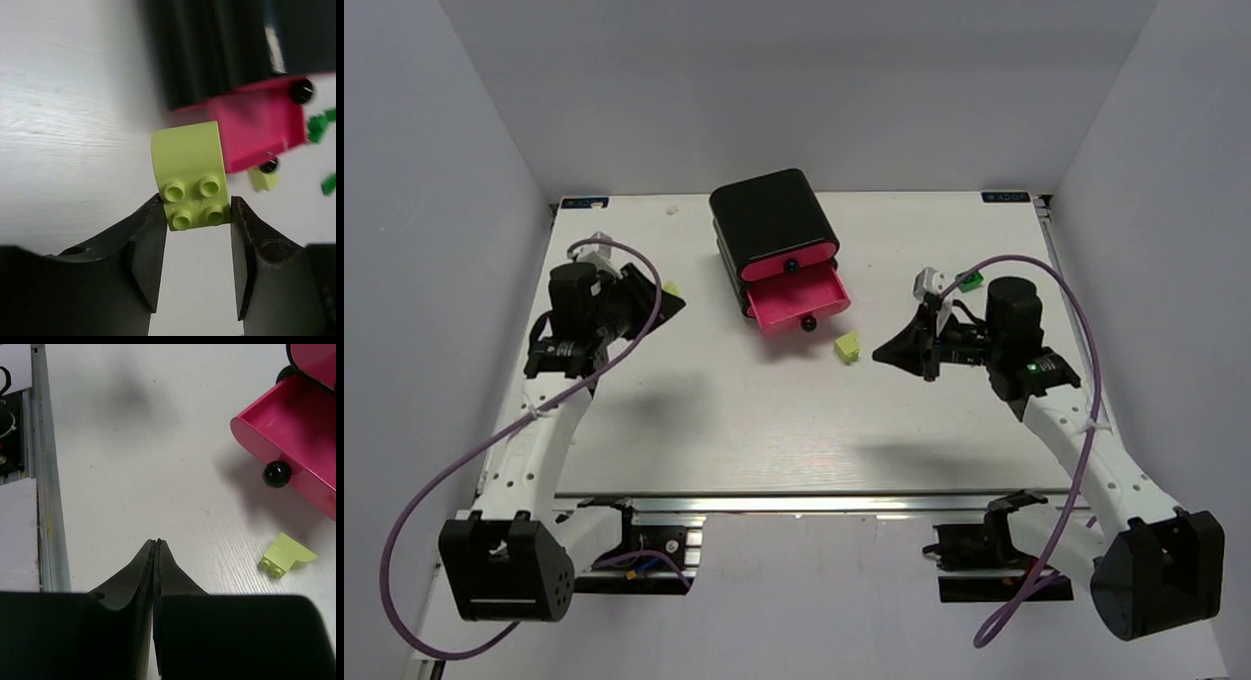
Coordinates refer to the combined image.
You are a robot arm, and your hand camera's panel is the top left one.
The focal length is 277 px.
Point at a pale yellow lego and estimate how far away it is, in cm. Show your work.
Location: (190, 167)
Endpoints: (182, 126), (198, 227)
Apparent size = √((198 - 182)² + (227 - 126)²) = 102 px
Actual size ≈ 5.2 cm
Distance from the camera = focal length × actual size / apparent size = 277 × 5.2 / 102 = 14.1 cm
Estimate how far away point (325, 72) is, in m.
0.288
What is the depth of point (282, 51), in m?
0.240
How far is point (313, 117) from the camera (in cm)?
60.1
